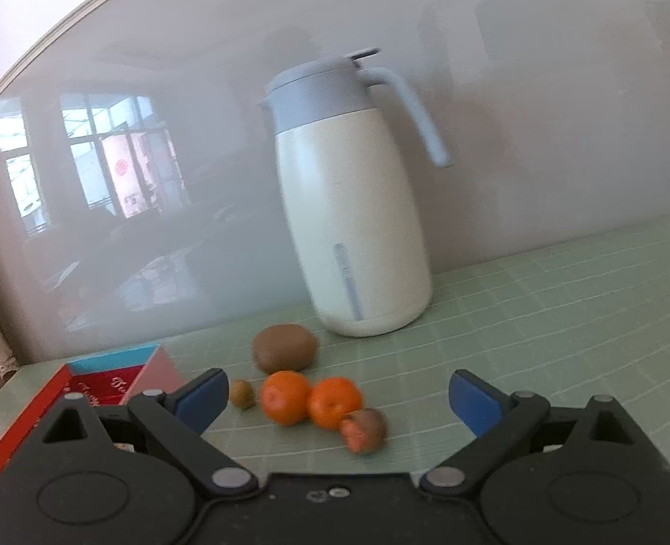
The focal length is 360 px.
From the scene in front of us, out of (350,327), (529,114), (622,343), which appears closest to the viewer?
(622,343)

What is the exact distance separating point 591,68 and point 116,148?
65.6 cm

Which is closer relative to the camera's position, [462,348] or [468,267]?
[462,348]

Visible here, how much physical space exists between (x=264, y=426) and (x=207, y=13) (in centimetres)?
46.9

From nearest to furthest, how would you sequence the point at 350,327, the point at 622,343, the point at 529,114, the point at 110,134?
the point at 622,343
the point at 350,327
the point at 529,114
the point at 110,134

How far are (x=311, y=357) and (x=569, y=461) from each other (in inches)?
11.22

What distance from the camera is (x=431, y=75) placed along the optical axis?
0.370 meters

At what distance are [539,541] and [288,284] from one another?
45.2cm

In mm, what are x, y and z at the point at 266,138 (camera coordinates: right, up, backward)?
(-81, 161, -412)

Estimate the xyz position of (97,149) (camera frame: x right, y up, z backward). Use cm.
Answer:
(-34.4, 18.2, -42.5)

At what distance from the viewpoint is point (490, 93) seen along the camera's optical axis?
1.216ft

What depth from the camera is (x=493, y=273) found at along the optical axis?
0.393 m

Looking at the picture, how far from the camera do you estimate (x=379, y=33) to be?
35.6cm

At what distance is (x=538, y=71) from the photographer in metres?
0.351

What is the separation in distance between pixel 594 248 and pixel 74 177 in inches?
28.83

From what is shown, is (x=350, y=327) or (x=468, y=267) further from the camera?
(x=468, y=267)

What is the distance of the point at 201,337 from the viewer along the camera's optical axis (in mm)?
452

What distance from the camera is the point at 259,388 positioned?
322 mm

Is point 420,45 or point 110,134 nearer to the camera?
point 420,45

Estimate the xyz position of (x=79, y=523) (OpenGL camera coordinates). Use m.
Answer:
(-0.040, -0.038, -0.035)

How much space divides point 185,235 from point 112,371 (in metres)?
0.205

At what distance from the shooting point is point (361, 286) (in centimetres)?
32.6

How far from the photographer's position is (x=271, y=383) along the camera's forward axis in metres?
0.260
